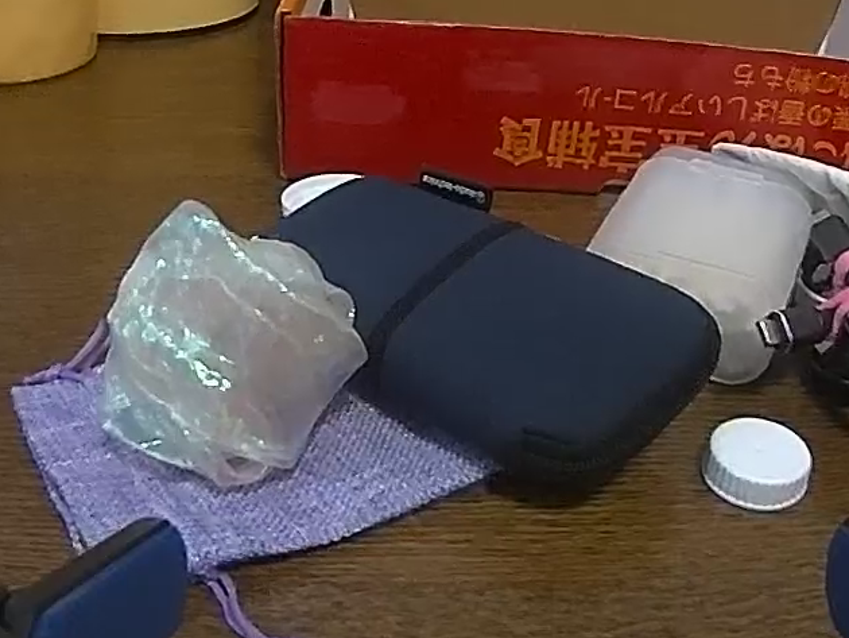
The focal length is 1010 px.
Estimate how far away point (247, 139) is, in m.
0.45
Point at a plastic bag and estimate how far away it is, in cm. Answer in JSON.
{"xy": [233, 341], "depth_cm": 22.8}
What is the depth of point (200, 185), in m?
0.41
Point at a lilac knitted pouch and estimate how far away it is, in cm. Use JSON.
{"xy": [361, 470], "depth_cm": 25.3}
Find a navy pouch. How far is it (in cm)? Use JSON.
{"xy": [511, 341], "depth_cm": 25.6}
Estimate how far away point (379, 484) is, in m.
0.25
